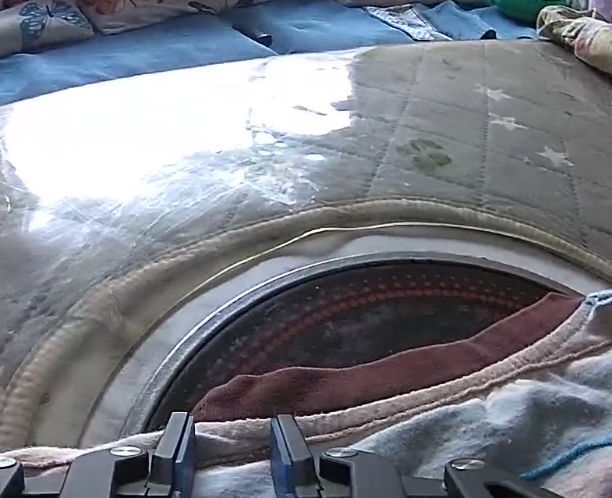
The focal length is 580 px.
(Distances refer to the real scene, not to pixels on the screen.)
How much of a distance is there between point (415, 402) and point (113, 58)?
1.28 m

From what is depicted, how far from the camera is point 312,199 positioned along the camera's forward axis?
280 mm

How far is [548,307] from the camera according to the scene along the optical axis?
0.23 m

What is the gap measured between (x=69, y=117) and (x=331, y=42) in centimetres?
121.6

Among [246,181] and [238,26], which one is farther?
[238,26]

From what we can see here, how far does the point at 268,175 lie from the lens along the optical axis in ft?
0.96

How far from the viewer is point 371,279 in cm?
24.4

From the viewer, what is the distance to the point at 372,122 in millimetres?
351

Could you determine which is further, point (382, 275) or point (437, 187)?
point (437, 187)

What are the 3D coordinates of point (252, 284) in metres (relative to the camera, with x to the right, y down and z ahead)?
(-0.022, 0.014, 0.233)

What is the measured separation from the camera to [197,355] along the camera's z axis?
0.661 feet

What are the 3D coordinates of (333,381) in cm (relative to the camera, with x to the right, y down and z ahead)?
(1.0, 4.4, 19.0)

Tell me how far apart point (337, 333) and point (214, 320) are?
4.7cm

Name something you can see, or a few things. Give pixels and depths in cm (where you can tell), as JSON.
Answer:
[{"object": "brown garment", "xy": [383, 371], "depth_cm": 19.9}, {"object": "round dark glass plate", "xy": [383, 315]}]

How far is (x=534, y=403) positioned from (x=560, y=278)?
0.10m

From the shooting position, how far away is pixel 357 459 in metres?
0.11

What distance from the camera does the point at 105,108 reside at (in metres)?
0.34

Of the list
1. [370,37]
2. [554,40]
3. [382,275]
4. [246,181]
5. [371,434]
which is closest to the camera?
[371,434]
